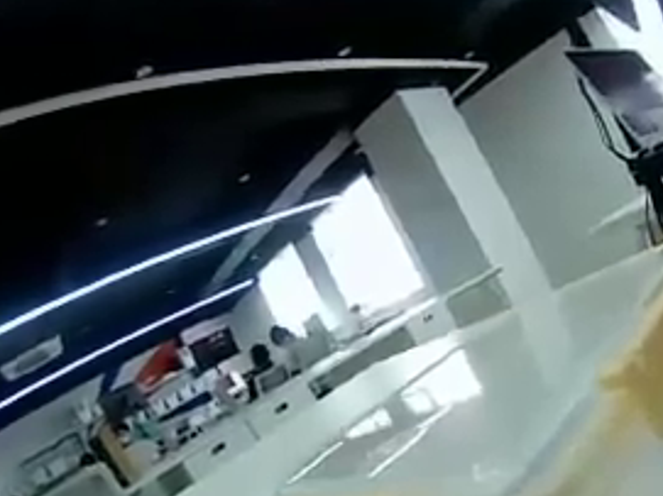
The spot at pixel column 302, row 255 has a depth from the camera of 6.72 m.
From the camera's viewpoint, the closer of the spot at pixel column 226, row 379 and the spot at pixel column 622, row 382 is the spot at pixel column 622, row 382.
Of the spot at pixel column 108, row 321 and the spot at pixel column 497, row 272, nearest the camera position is the spot at pixel column 497, row 272.
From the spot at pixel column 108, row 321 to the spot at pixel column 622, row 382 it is 7.08 m.
